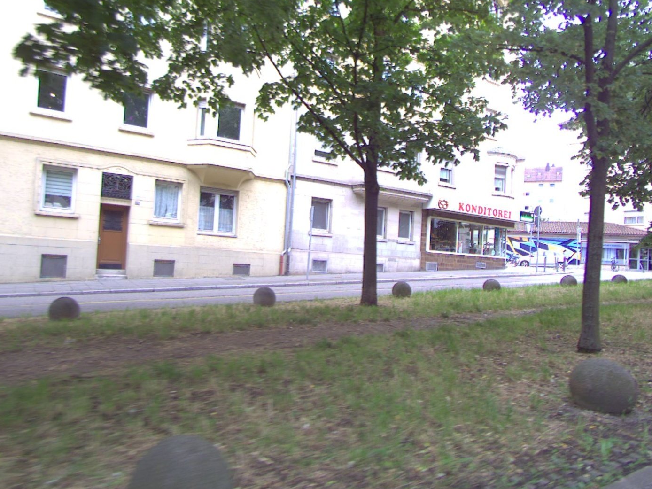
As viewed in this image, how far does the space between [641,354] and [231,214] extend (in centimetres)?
1565

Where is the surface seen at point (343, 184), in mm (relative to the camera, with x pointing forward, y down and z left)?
(22365, -2767, -799)

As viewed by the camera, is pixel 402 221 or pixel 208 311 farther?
pixel 402 221

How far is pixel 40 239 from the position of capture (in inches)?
593

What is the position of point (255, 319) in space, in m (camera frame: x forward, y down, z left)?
(7.34, 1.15, 1.13)

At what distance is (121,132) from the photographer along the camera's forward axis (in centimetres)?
1651

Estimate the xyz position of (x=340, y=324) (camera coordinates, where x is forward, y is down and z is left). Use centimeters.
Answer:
(757, 126, -22)

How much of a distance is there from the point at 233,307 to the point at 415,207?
18081 mm

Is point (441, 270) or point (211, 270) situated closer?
point (211, 270)

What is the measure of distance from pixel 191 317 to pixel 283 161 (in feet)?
45.2

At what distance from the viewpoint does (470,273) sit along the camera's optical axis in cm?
2405

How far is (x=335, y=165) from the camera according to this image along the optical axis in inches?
870

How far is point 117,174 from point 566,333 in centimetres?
1523

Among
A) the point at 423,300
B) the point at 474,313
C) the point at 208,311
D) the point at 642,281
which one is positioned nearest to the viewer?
the point at 208,311

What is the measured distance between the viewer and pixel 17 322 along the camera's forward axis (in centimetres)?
637

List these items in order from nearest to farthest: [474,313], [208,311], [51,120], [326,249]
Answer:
[208,311], [474,313], [51,120], [326,249]

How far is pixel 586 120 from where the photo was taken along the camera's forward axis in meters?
5.98

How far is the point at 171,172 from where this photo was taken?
17605mm

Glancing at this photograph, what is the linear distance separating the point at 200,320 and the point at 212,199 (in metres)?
16.7

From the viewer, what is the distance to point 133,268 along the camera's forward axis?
1682 centimetres

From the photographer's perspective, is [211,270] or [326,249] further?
[326,249]

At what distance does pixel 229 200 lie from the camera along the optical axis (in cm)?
2369

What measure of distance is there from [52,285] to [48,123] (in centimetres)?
553
